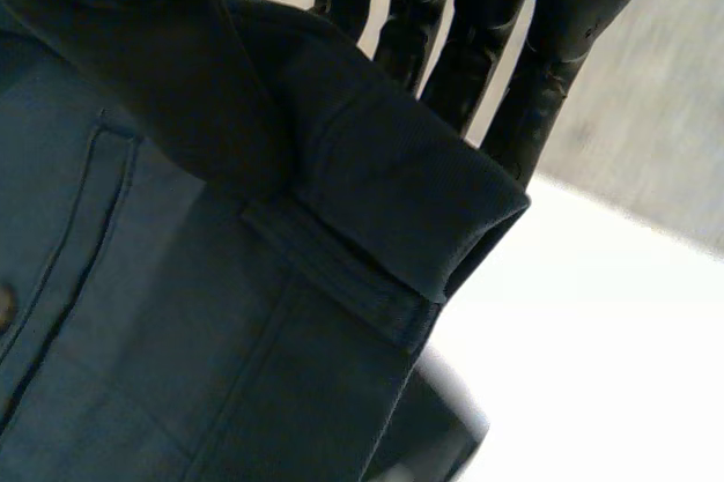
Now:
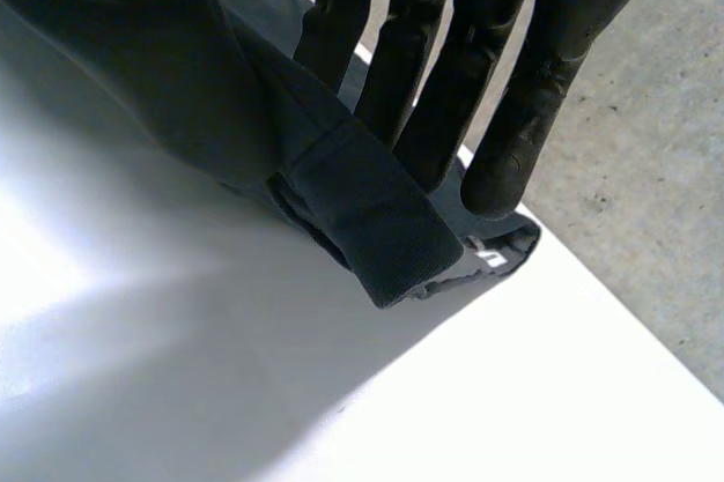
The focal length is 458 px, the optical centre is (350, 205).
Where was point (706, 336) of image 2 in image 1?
out of view
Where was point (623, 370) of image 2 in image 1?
[666, 304]
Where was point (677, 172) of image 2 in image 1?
[647, 74]
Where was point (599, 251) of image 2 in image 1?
[601, 180]
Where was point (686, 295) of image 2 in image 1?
[705, 192]
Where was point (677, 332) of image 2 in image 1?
[710, 232]
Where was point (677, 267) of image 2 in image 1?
[685, 168]
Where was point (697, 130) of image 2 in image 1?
[651, 23]
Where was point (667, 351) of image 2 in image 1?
[708, 255]
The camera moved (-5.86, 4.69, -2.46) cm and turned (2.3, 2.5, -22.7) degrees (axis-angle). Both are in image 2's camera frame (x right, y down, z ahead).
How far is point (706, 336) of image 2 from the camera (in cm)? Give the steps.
Match in image 1: out of view, so can't triangulate
Depth by eye ≈ 54.0 cm
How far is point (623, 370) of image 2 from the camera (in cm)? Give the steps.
Match in image 1: (666, 304)
Lens distortion: small
Without the rotation = (666, 304) rotated by (-2.3, -2.5, 22.7) degrees = (577, 430)
Disparity in y = 430 − 370 = 60 px
Pixels from centre = 430 − 205 = 225 px
Depth = (focal length × move down − pixels from centre × move ahead) ÷ disparity = (458 × 4.69 − 225 × (-2.46)) ÷ 60 = (2148.02 − (-553.5)) ÷ 60 = 2701.52 ÷ 60 = 45.0 cm
